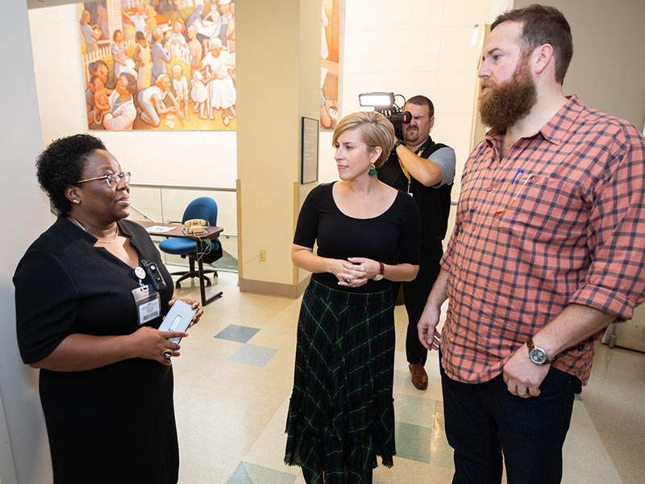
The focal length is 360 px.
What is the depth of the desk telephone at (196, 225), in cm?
421.1
